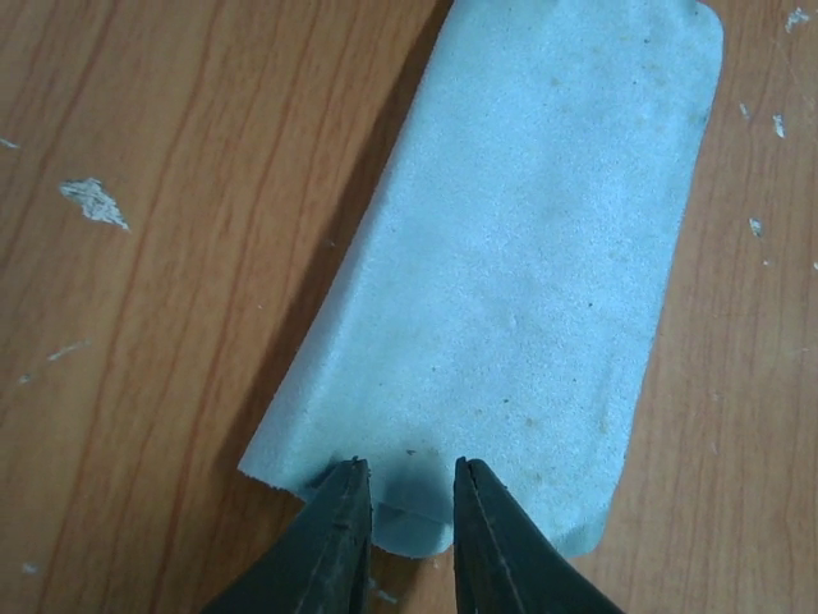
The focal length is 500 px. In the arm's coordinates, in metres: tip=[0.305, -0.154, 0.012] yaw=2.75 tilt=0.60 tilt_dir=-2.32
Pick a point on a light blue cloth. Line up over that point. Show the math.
Light blue cloth: at (483, 329)
Going straight down, the gripper lands at: (408, 488)
Error right in the picture ≈ 0.016 m
Error up in the picture ≈ 0.032 m
Picture right, in the arm's axes = (cos(yaw), sin(yaw)) = (cos(2.75), sin(2.75)) = (-0.924, 0.382)
Picture up, in the arm's axes = (-sin(yaw), cos(yaw)) = (-0.382, -0.924)
Move = error right · picture right + error up · picture up = 0.016 · (-0.924, 0.382) + 0.032 · (-0.382, -0.924) = (-0.027, -0.023) m
New position = tip + move = (0.305, -0.154) + (-0.027, -0.023) = (0.278, -0.177) m
Length of the move = √((-0.027)² + (-0.023)²) = 0.035 m
Already lined up (within 0.02 m)? 0.035 ≥ 0.02, so no
